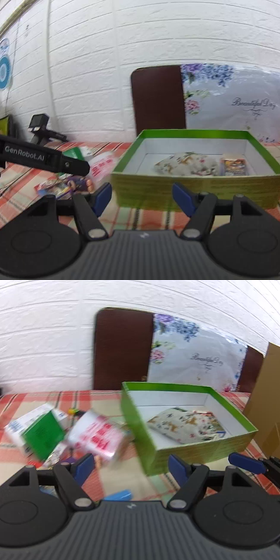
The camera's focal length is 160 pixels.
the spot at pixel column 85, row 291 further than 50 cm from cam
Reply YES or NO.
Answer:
NO.
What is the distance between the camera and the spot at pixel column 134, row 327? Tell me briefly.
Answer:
Looks like 39.8 cm.
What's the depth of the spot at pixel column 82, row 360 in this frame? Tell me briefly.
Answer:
Roughly 42.5 cm from the viewpoint.
